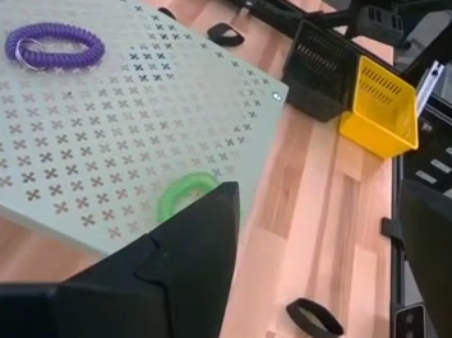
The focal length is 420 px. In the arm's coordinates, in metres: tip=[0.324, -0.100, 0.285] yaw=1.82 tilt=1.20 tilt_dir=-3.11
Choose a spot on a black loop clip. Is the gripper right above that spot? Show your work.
Black loop clip: at (324, 332)
Where the gripper would land: below the image
Gap right in the image ≈ 0.182 m
Gap up in the image ≈ 0.080 m
Image right, in the arm's axes = (cos(yaw), sin(yaw)) = (cos(1.82), sin(1.82)) = (-0.247, 0.969)
Image up, in the arm's axes = (-sin(yaw), cos(yaw)) = (-0.969, -0.247)
Move = gap right × image right + gap up × image up = 0.182 × (-0.247, 0.969) + 0.080 × (-0.969, -0.247) = (-0.122, 0.157) m
New position = tip + move = (0.324, -0.100) + (-0.122, 0.157) = (0.202, 0.057) m
Distance to move = √((-0.122)² + 0.157²) = 0.199 m
Lined up (within 0.02 m)? 0.199 ≥ 0.02, so no
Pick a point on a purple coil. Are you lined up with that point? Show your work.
Purple coil: at (35, 32)
Where the gripper would land: below the image
Gap right in the image ≈ -0.131 m
Gap up in the image ≈ 0.181 m
Image right, in the arm's axes = (cos(yaw), sin(yaw)) = (cos(1.82), sin(1.82)) = (-0.247, 0.969)
Image up, in the arm's axes = (-sin(yaw), cos(yaw)) = (-0.969, -0.247)
Move = gap right × image right + gap up × image up = -0.131 × (-0.247, 0.969) + 0.181 × (-0.969, -0.247) = (-0.143, -0.172) m
New position = tip + move = (0.324, -0.100) + (-0.143, -0.172) = (0.181, -0.272) m
Distance to move = √((-0.143)² + (-0.172)²) = 0.224 m
Lined up (within 0.02 m)? 0.224 ≥ 0.02, so no
